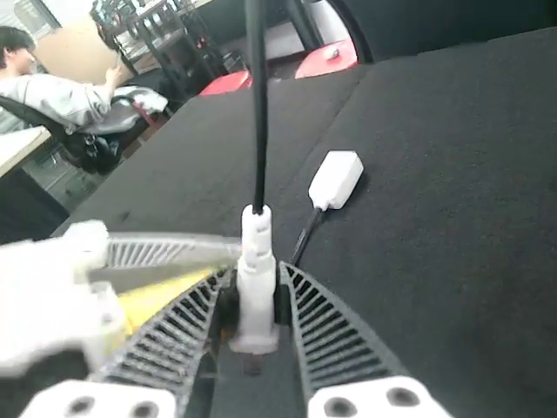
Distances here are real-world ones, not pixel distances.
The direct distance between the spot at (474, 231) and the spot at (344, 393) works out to 0.226 metres.
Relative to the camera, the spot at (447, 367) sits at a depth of 0.215 metres.
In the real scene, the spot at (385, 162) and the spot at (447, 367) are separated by 0.191 metres, point to point.
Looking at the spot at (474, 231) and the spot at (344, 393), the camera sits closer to the spot at (344, 393).
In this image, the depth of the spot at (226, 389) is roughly 0.276 metres.
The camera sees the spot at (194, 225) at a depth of 0.462 metres.
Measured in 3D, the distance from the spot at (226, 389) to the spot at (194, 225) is 0.221 metres.
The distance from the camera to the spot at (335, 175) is 0.345 metres.
